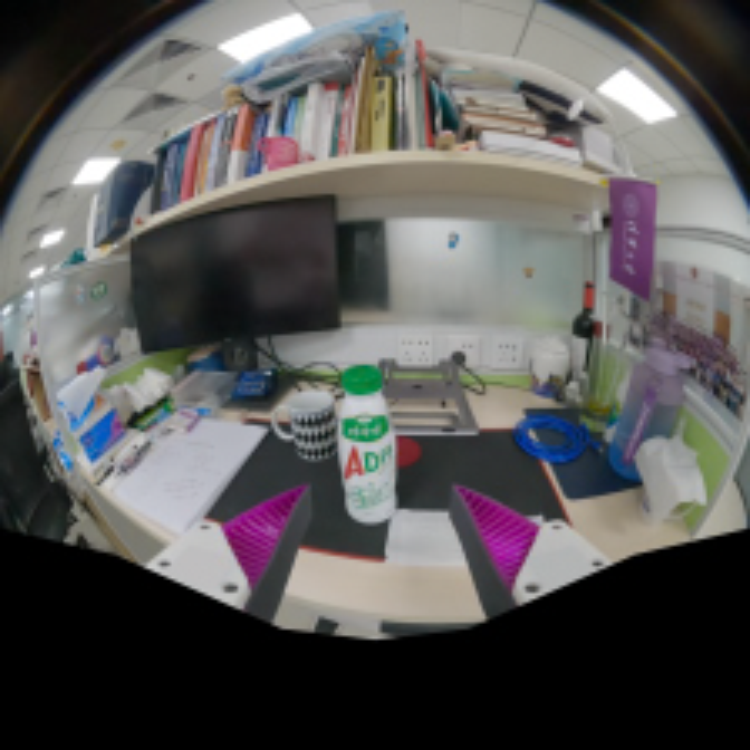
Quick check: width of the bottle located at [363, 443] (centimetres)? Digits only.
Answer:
5.7
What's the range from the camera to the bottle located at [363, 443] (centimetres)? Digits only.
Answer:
29.4
